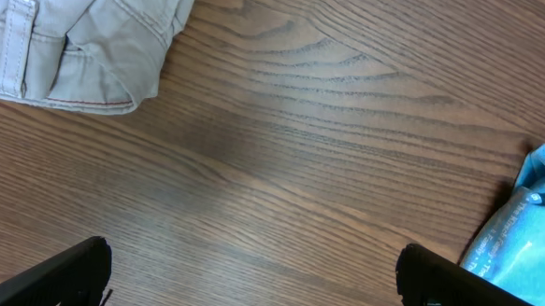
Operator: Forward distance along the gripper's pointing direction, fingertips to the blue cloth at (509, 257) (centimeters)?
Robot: 12.5 cm
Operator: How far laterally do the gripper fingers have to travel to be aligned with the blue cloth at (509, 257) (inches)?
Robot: Right 8.8 in
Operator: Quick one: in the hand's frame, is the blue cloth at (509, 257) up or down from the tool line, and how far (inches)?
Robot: Down 5.1 in
